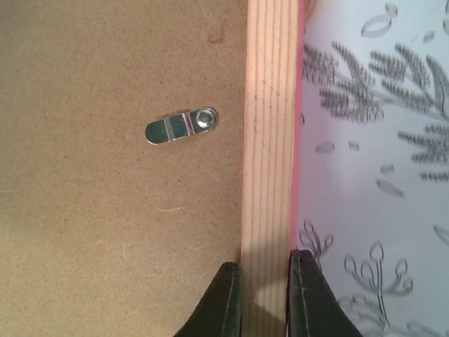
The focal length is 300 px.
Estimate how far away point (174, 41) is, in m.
0.104
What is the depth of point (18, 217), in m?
0.121
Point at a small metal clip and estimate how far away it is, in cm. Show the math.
Position in the image: (184, 124)
Opposite edges: (145, 135), (217, 116)
Span in pixels = sqrt((217 - 145)^2 + (135 - 116)^2) = 74 px
Physical span ≈ 2.7 cm
Depth = focal length * physical span / span in pixels = 300 * 2.7 / 74 = 10.9 cm
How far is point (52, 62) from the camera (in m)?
0.113
